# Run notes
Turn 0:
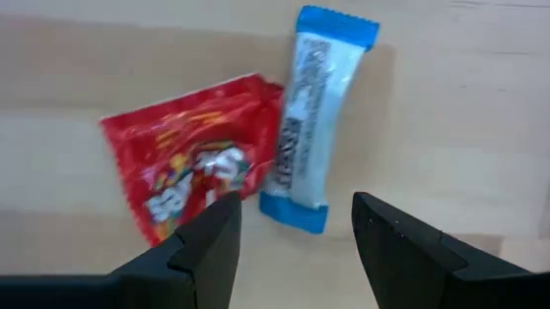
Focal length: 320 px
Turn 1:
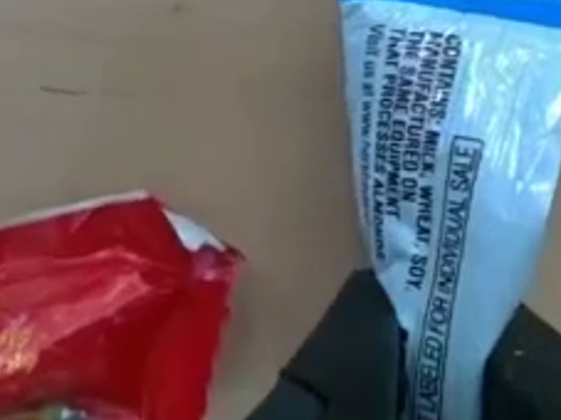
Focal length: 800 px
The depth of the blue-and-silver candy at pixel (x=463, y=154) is 8.5cm.
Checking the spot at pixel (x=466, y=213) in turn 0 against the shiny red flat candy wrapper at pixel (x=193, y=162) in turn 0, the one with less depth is the shiny red flat candy wrapper at pixel (x=193, y=162) in turn 0.
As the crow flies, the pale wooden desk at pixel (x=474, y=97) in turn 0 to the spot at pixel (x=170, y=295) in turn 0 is 15.9cm.
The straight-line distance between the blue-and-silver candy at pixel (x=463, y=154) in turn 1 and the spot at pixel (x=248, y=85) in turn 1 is 3.8cm.
